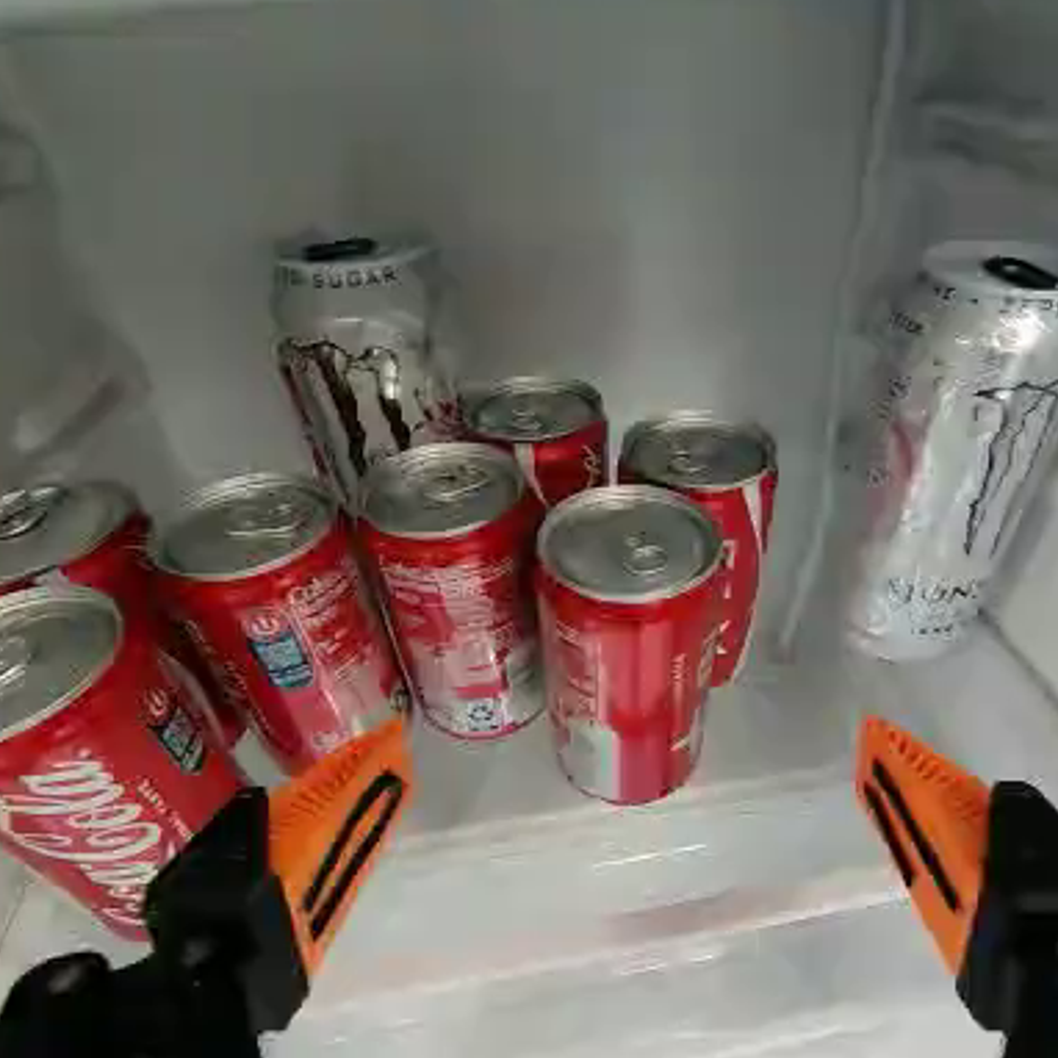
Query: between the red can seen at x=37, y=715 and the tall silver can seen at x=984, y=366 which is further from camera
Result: That's the tall silver can.
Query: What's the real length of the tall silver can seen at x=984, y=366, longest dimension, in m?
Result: Roughly 0.155 m at its longest.
